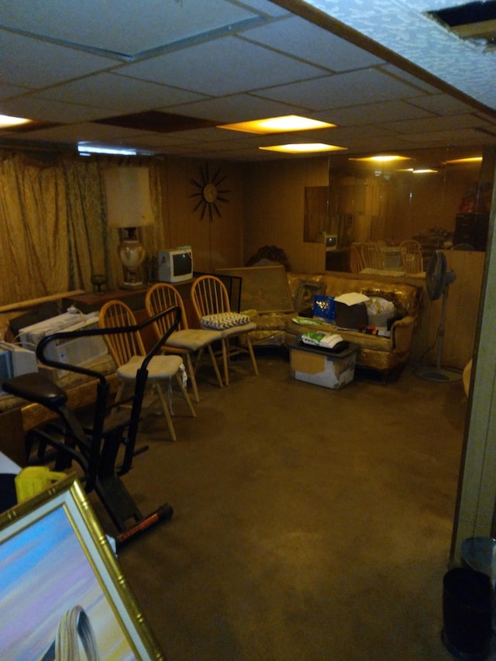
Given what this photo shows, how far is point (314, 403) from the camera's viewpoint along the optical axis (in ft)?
12.8

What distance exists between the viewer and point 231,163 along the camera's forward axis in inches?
222

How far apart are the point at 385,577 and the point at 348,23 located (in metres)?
2.11

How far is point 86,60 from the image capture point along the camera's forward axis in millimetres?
1605

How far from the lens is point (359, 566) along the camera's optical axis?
216cm

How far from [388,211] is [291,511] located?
131 inches

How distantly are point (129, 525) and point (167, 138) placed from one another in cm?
261

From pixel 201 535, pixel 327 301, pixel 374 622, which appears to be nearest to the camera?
pixel 374 622

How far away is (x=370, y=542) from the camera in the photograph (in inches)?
90.6

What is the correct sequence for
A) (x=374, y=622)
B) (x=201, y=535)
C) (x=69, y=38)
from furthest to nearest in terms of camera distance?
(x=201, y=535) > (x=374, y=622) > (x=69, y=38)

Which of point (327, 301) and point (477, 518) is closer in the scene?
point (477, 518)

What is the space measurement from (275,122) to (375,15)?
2.03 meters

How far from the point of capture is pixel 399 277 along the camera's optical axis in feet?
15.9

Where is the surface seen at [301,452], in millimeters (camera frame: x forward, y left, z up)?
(3131, -359, -810)

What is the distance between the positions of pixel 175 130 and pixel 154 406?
210 centimetres

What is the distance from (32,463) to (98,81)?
163 centimetres

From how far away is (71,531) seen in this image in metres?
1.02

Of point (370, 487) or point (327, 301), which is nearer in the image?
point (370, 487)

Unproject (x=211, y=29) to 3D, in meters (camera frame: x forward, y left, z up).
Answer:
(1.36, 0.10, 0.87)

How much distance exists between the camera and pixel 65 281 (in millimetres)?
4098

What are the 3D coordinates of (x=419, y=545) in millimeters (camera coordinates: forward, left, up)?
(2279, -832, -1044)

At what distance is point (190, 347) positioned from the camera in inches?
146

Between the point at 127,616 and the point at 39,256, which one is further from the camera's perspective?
the point at 39,256
